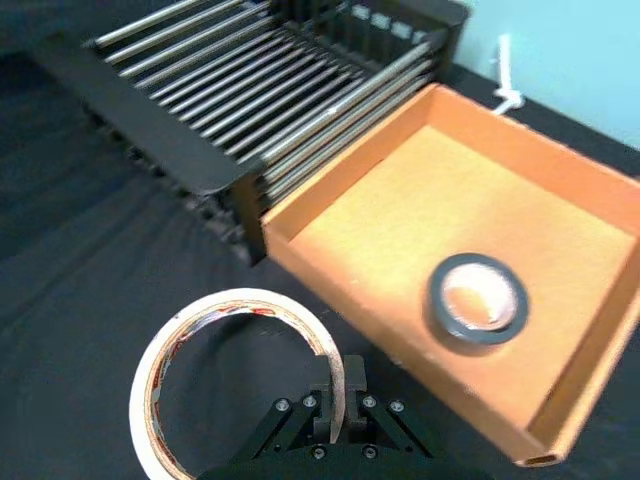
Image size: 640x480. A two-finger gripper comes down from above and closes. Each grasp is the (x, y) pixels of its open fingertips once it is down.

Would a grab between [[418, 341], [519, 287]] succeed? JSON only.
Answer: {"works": true}

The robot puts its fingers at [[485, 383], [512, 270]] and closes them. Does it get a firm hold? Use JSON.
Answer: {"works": true}

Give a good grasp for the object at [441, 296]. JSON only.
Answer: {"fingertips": [[415, 273], [528, 349]]}

